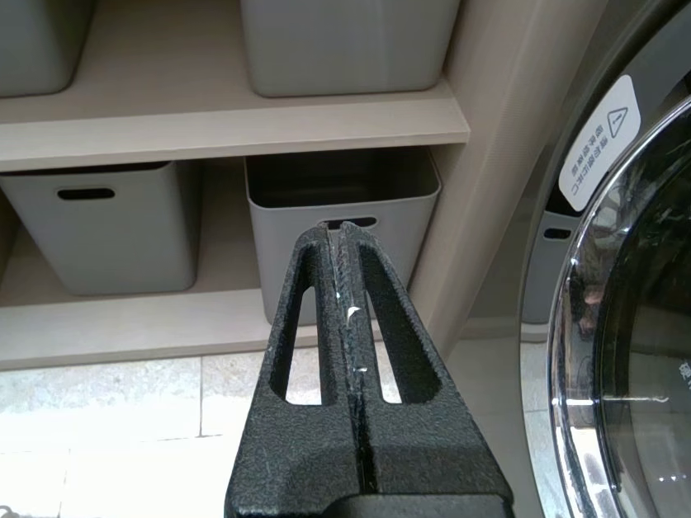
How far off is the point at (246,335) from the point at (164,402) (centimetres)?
That's roughly 16.7cm.
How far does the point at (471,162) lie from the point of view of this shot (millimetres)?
It's roughly 595mm from the lens.
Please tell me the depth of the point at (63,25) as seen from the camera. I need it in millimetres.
576mm.
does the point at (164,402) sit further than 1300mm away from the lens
No
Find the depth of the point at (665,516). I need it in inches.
Maybe 16.2in.
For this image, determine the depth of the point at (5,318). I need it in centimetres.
About 84.4cm.
